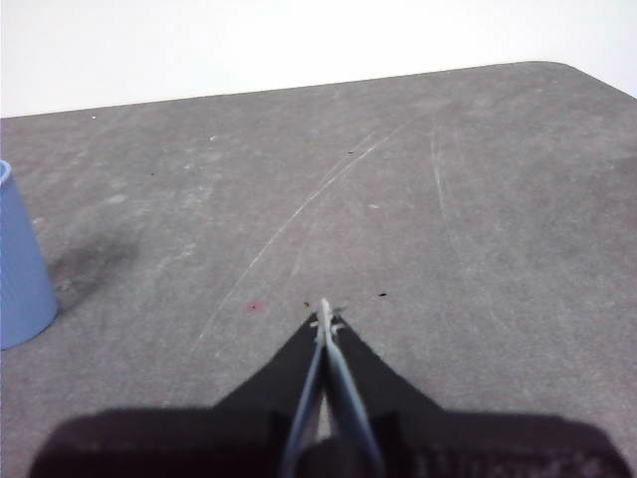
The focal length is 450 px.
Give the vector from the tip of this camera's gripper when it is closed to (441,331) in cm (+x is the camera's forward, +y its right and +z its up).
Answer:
(14.3, 7.1, -3.2)

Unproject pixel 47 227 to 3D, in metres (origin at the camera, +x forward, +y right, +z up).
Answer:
(0.422, -0.261, 0.009)

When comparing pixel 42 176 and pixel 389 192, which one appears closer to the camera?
pixel 389 192

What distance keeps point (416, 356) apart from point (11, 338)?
0.257 m

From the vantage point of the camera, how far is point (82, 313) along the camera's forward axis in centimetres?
32.0

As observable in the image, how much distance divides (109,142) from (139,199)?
19.0 centimetres

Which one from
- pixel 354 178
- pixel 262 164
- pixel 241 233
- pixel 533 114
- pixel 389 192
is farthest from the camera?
pixel 533 114

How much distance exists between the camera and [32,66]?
2.224 feet

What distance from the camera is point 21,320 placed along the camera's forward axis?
0.290 meters

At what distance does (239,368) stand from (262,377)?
0.187 metres

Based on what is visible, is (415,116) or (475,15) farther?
(475,15)

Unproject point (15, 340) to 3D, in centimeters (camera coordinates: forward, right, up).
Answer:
(29.2, -20.2, -6.7)

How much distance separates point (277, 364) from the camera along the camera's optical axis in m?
0.095

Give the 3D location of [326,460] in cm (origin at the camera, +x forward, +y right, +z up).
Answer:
(7.4, 0.0, -3.6)

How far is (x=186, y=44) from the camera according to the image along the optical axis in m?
0.677

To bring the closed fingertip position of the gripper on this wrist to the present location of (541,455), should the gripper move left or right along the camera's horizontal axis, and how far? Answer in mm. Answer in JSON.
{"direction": "right", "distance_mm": 26}

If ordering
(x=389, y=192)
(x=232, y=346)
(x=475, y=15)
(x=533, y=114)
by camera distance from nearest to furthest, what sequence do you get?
(x=232, y=346) → (x=389, y=192) → (x=533, y=114) → (x=475, y=15)

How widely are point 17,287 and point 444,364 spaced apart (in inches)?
10.39

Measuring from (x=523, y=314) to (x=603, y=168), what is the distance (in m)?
0.226

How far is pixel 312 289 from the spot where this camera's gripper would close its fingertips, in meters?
0.186

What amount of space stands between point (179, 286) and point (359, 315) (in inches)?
5.46

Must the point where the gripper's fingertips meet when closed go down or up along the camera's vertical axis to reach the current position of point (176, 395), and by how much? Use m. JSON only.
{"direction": "down", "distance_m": 0.064}

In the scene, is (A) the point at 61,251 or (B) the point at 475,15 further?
(B) the point at 475,15

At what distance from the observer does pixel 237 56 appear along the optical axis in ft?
2.270

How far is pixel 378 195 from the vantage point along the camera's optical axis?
421 millimetres

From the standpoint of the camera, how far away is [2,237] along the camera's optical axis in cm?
26.5

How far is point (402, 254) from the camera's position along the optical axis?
0.343m
